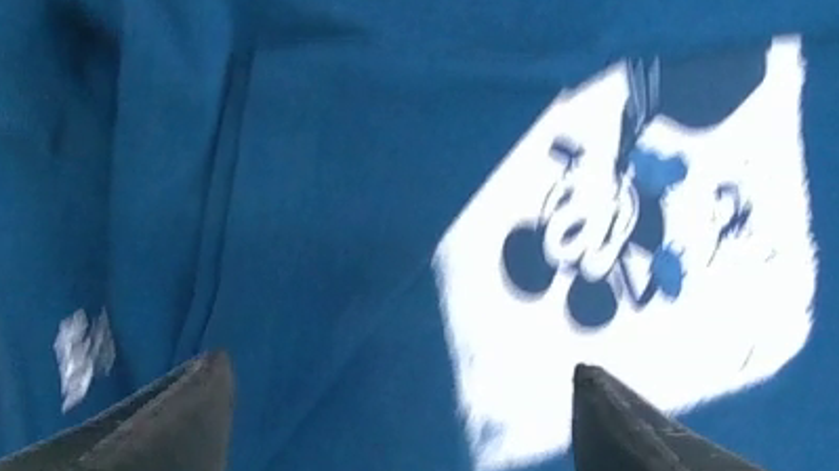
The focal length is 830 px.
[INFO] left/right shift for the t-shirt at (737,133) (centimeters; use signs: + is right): 13.1
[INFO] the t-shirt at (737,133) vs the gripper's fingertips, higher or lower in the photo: higher
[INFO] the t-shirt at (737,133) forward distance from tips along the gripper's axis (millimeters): 187
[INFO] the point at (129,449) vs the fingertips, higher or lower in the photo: lower
